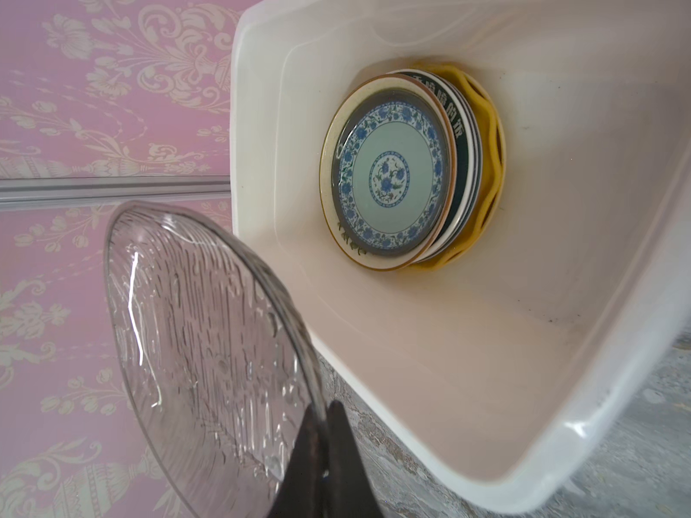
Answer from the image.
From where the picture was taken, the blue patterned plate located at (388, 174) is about 12 inches away.
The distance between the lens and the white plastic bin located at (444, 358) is 9 inches.
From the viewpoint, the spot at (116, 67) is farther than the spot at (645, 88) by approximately 4 inches.
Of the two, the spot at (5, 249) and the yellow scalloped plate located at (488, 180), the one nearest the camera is the yellow scalloped plate located at (488, 180).
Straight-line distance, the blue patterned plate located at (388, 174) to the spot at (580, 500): 13 inches.
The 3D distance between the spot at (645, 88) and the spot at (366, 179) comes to 9 inches.
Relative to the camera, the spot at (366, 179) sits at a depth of 13 inches.
